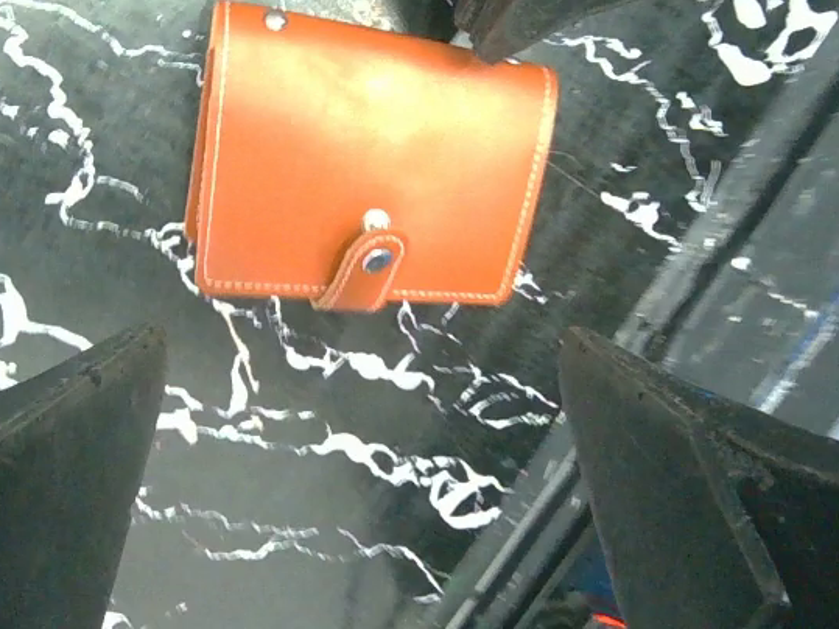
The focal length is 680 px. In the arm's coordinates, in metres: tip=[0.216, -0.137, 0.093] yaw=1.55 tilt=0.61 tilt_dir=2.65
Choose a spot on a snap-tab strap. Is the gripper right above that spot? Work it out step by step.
Snap-tab strap: pixel (355, 293)
Where the gripper would land: (302, 260)
Offset right in the image ≈ 0.015 m
Offset up in the image ≈ -0.013 m
Image right, in the arm's axes = (cos(yaw), sin(yaw)) = (cos(1.55), sin(1.55)) = (0.021, 1.000)
Image up, in the arm's axes = (-sin(yaw), cos(yaw)) = (-1.000, 0.021)
Move = offset right × image right + offset up × image up = 0.015 × (0.021, 1.000) + (-0.013) × (-1.000, 0.021) = (0.013, 0.015) m
Target = tip + move = (0.216, -0.137) + (0.013, 0.015) = (0.229, -0.122) m
Distance to move = √(0.013² + 0.015²) = 0.01985 m
Lined up (within 0.02 m)? 0.01985 < 0.02, so yes
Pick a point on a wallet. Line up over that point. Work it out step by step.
Wallet: pixel (374, 142)
Where the gripper would land: (302, 260)
Offset right in the image ≈ 0.021 m
Offset up in the image ≈ 0.033 m
Image right, in the arm's axes = (cos(yaw), sin(yaw)) = (cos(1.55), sin(1.55)) = (0.021, 1.000)
Image up, in the arm's axes = (-sin(yaw), cos(yaw)) = (-1.000, 0.021)
Move = offset right × image right + offset up × image up = 0.021 × (0.021, 1.000) + 0.033 × (-1.000, 0.021) = (-0.033, 0.022) m
Target = tip + move = (0.216, -0.137) + (-0.033, 0.022) = (0.183, -0.115) m
Distance to move = √((-0.033)² + 0.022²) = 0.040 m
Lined up to begin with (within 0.02 m)? 0.040 ≥ 0.02, so no
